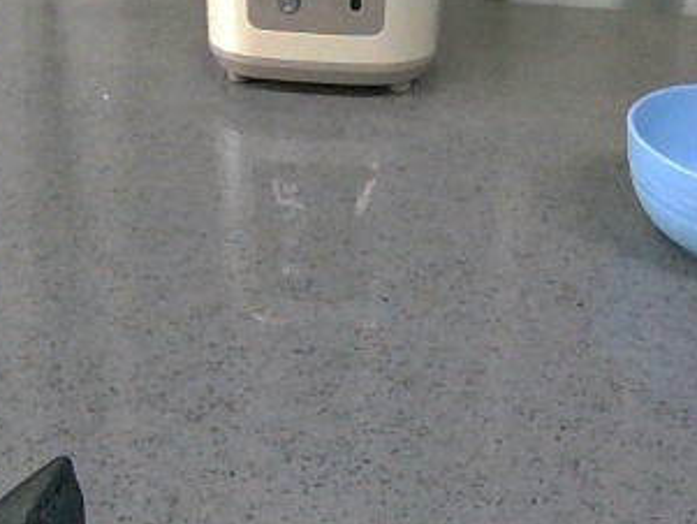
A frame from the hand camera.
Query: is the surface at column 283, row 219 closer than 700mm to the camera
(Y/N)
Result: Y
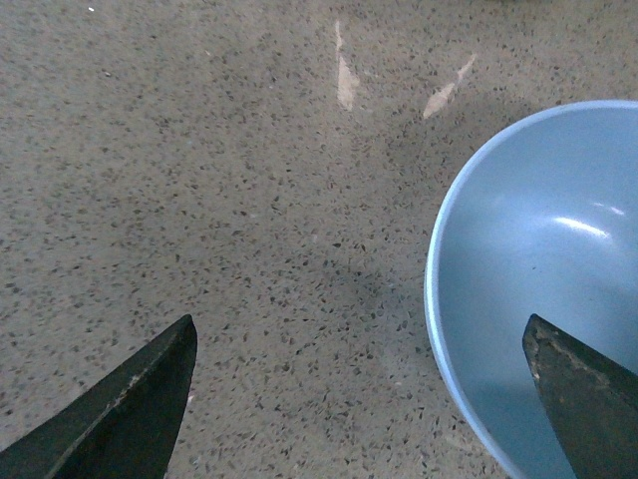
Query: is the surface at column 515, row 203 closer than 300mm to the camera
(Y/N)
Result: Y
